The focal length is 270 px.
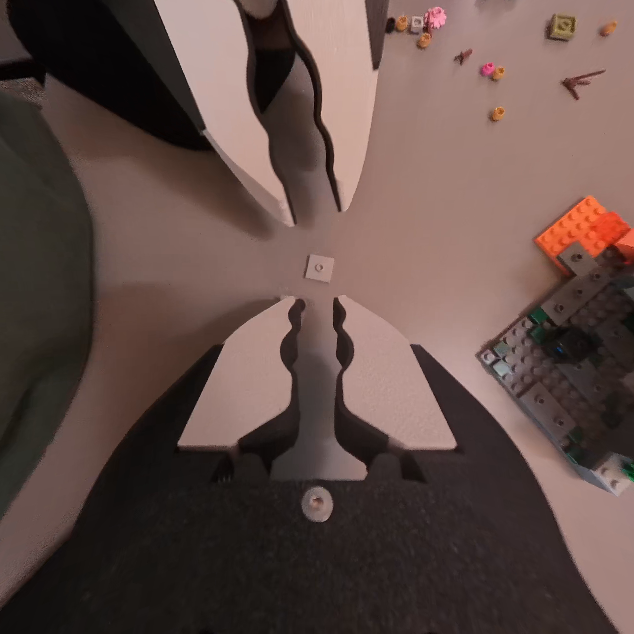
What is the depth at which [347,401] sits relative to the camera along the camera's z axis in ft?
0.242

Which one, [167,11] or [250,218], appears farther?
[250,218]

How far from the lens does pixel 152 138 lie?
18.3cm

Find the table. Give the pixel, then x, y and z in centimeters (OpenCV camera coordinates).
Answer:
[428, 164], at (7.7, -10.4, 18.2)

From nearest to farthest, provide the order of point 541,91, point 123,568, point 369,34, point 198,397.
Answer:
point 123,568 → point 198,397 → point 369,34 → point 541,91

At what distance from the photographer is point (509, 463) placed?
6.0 centimetres

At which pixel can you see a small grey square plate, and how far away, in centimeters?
[320,268], 17.3 centimeters

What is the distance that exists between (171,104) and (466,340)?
9.38 inches

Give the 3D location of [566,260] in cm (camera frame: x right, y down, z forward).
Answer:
(15.8, -3.6, 16.9)

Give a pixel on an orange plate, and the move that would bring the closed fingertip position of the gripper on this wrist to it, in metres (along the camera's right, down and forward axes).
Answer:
(576, 226), offset (0.170, -0.051, 0.030)

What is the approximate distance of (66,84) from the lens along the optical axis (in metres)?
0.184

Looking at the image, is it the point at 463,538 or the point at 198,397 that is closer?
the point at 463,538

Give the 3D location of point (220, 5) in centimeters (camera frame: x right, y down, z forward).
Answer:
(-3.3, -10.5, 9.0)

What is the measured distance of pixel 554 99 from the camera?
0.187 meters

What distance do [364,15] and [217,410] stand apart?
0.140 metres

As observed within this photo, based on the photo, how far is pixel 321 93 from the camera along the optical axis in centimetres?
10.5

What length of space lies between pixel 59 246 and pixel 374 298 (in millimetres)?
195

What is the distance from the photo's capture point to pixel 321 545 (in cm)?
4.4

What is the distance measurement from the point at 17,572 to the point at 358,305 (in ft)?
0.821

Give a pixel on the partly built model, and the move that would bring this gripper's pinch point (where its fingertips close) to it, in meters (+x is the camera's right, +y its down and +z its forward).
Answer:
[563, 370], offset (0.150, 0.041, 0.019)

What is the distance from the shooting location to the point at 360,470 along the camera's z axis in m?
0.162
